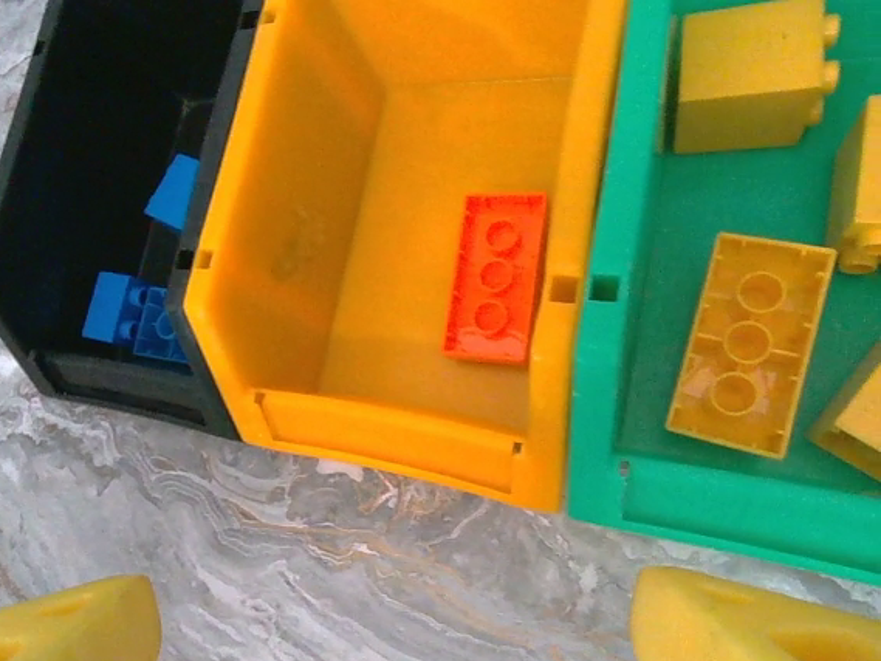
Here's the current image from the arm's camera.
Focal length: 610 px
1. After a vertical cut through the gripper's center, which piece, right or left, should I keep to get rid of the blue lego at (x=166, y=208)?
right
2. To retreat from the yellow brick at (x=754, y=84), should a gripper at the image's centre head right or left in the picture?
left
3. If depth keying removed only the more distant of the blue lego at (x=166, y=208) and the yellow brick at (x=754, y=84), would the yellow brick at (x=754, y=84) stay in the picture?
yes
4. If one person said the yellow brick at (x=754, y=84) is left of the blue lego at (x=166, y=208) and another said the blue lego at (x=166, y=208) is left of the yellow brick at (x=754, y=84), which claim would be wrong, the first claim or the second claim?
the first claim
